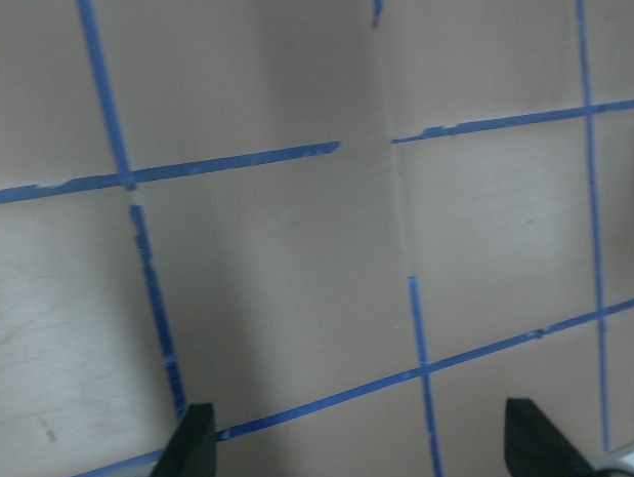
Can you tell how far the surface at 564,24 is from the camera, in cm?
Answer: 50.1 cm
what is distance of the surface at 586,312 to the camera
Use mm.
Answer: 561 mm
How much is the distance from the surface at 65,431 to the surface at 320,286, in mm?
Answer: 244 mm
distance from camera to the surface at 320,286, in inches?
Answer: 17.5 in
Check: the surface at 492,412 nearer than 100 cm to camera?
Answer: yes
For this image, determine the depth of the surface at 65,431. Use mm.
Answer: 387 mm
